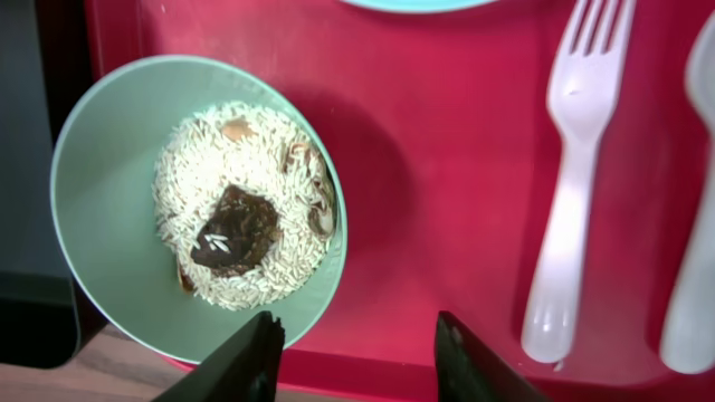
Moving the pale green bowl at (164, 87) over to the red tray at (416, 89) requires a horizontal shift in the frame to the right.
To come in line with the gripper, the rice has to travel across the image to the right.
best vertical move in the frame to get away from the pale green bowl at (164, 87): down
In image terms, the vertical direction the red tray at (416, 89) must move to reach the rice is down.
